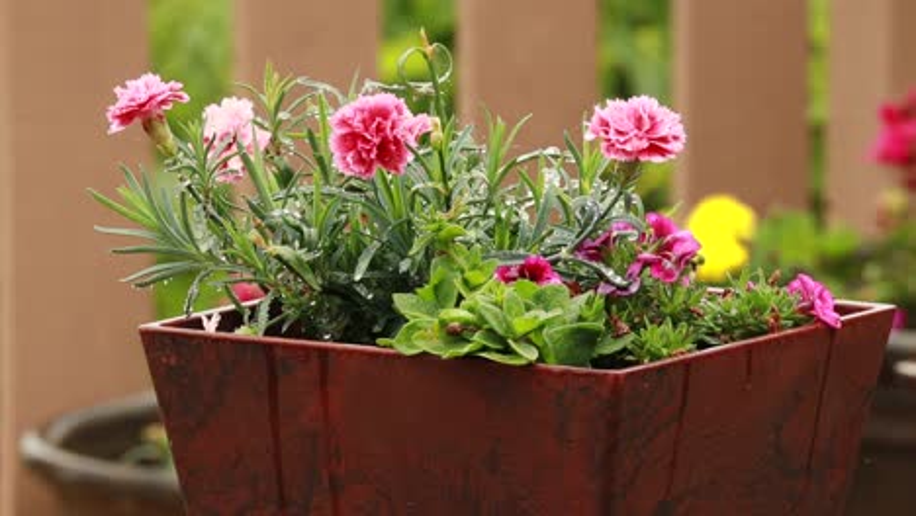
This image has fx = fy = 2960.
### 7.6cm of clearance, enough for the pink and white carnation @ (374, 135)? Reply YES or NO.
YES

### Estimate how far from the lens the yellow flower @ (721, 235) is. I need it in centimetres. Just the number.
200.3

### The yellow flower @ (721, 235) width (centimetres)? Just the number.
4.5

### I need the width of the green leaf @ (572, 343). I need it in centimetres. Just the number.
1.6

### Guess the length of the green leaf @ (572, 343). I need it in centimetres. Just the number.
2.4

